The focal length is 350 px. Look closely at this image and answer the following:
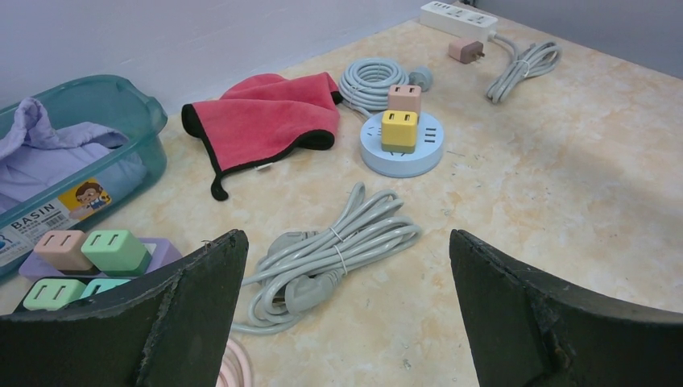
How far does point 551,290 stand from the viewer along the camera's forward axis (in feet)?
0.272

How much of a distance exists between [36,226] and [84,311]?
1.396 feet

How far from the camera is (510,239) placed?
14.41 inches

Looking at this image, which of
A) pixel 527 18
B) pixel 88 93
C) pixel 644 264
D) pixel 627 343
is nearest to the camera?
pixel 627 343

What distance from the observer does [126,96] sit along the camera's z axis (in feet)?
1.666

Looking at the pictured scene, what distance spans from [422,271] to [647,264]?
0.215m

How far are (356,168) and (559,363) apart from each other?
393 millimetres

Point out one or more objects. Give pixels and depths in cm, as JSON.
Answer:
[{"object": "red cloth", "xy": [261, 121], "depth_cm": 50.9}, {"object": "teal basket", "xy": [130, 100], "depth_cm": 50.6}, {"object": "bundled grey lead", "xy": [338, 251], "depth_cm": 32.8}, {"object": "purple strip", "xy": [164, 251], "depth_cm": 36.1}]

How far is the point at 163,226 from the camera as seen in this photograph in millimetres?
424

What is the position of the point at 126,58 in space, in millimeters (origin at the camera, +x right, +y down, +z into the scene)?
(-349, -213, 544)

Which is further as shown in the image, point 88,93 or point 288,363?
point 88,93

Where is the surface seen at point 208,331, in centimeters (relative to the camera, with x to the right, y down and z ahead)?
(-4.4, 4.4, 10.9)

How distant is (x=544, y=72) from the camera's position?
560mm

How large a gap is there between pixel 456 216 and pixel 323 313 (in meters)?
0.181

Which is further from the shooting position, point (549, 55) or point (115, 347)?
point (549, 55)

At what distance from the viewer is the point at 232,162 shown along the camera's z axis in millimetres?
480

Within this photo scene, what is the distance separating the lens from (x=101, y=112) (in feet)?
1.755

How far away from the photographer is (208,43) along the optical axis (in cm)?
59.2
